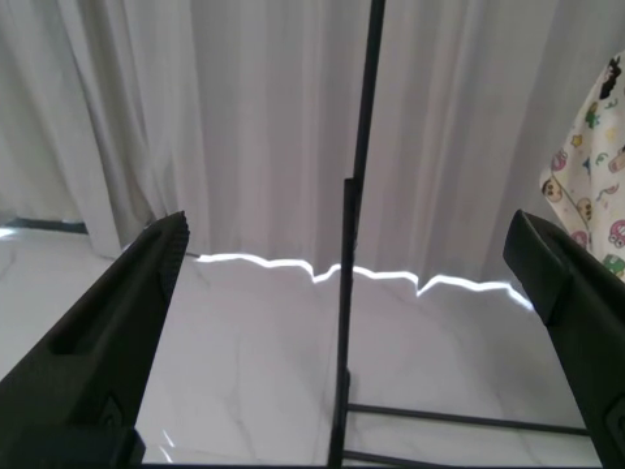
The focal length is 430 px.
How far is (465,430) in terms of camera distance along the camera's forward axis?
46.32 inches

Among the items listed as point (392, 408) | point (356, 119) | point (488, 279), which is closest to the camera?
point (392, 408)

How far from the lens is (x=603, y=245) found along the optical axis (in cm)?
79.5

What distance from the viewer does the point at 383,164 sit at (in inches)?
60.00

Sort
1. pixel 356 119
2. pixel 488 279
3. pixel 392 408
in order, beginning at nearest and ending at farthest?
1. pixel 392 408
2. pixel 356 119
3. pixel 488 279

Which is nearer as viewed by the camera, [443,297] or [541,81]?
[541,81]

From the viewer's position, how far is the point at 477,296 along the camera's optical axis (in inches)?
65.33

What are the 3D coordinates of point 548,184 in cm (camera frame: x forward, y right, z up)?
(92.9, 52.3, 11.1)

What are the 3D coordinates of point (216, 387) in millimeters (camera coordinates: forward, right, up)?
(1272, -286, -461)

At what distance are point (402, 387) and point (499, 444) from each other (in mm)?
300

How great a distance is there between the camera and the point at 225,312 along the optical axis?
154.4 cm

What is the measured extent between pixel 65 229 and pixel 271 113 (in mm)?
1158

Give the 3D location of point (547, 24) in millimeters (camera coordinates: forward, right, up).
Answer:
(1179, 662, 593)

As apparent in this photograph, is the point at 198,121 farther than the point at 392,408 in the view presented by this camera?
Yes

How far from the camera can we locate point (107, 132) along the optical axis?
153.2 centimetres

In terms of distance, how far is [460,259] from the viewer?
66.31 inches

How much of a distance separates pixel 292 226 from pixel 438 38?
0.84 meters

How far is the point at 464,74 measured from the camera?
4.302 ft

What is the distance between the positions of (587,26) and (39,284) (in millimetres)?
2042

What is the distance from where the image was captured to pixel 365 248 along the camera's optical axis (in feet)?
5.65

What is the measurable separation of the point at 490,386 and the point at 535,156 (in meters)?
0.76

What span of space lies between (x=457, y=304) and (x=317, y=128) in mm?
849

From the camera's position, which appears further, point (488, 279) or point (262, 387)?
point (488, 279)
